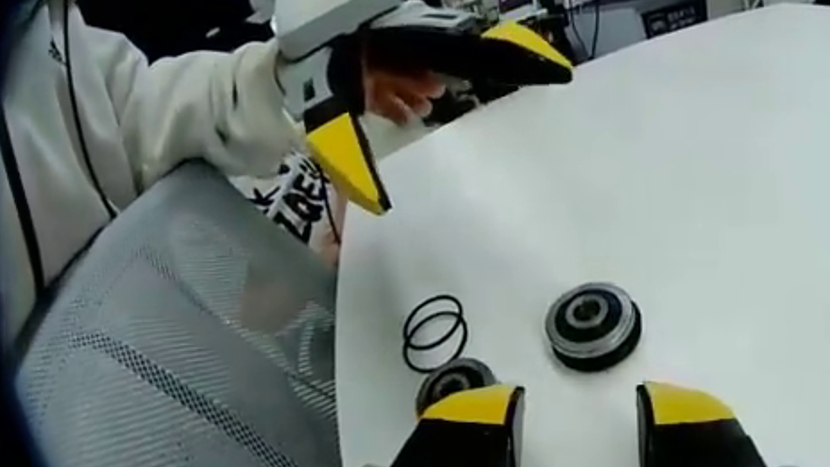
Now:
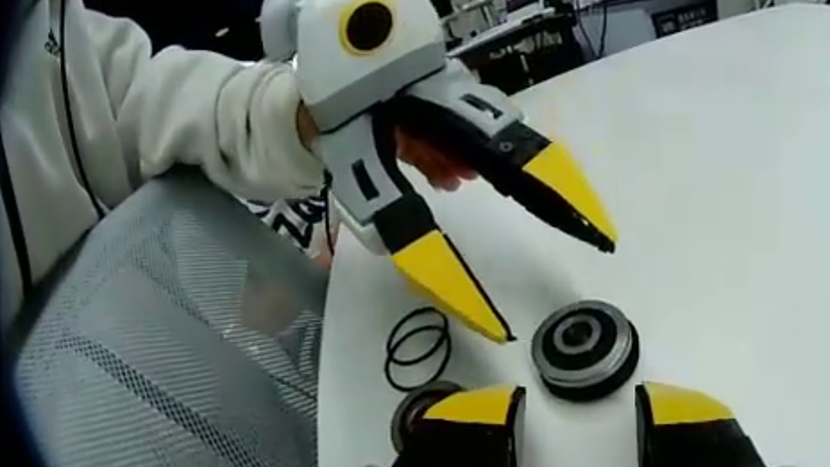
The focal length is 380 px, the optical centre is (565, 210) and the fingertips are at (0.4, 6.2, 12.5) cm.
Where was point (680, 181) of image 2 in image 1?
[673, 175]
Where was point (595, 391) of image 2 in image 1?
[603, 361]
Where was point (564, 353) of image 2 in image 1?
[575, 327]
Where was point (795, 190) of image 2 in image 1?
[781, 184]
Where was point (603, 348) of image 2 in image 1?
[610, 323]
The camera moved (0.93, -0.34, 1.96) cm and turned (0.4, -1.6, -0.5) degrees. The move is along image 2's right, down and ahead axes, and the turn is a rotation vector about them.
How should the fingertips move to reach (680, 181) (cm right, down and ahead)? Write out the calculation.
Match in image 1: (673, 175)
Lens distortion: small
Corrected for the turn = (673, 175) rotated by (-0.4, 1.6, 0.5) degrees = (685, 178)
Parallax in x = 685 - 680 = 5 px, too small to triangulate
Estimated depth ≈ 25.3 cm
Right of the camera ≈ 7.9 cm
Down from the camera ≈ -2.0 cm
Offset = (right, down, depth) - fingertips = (7.9, -2.0, 25.3) - (0.4, 6.2, 12.5) = (7.5, -8.2, 12.8) cm
Would closing now pinch that exact spot? no
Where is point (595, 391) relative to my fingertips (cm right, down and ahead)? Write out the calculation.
Match in image 1: (603, 361)
Lens distortion: too large to triangulate
Estimated depth ≈ 13.4 cm
Right of the camera ≈ 1.2 cm
Down from the camera ≈ 6.9 cm
Offset = (right, down, depth) - fingertips = (1.2, 6.9, 13.4) - (0.4, 6.2, 12.5) = (0.8, 0.7, 0.9) cm
Would closing now pinch that exact spot? maybe
